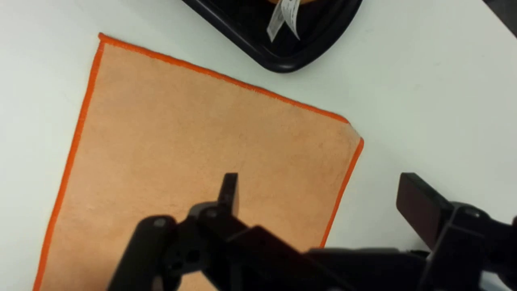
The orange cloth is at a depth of 285 mm.
